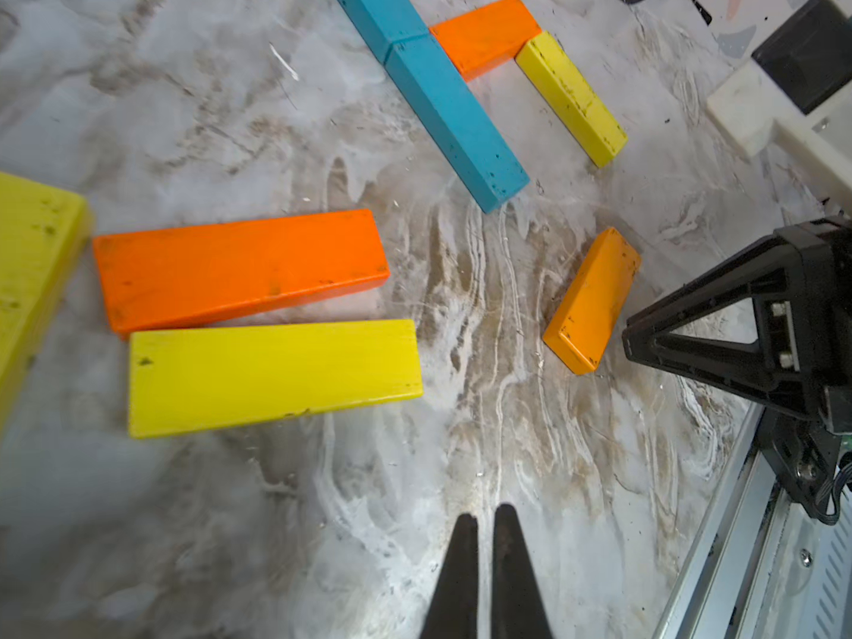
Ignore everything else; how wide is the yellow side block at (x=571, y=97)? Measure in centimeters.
About 3.0 centimeters.
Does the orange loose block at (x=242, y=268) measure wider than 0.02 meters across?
Yes.
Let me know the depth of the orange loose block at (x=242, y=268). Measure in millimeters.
About 135 millimeters.
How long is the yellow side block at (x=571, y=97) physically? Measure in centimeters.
About 8.8 centimeters.
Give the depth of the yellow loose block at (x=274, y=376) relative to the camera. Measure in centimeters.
About 13.0 centimeters.
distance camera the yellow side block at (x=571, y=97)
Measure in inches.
About 10.1 inches.
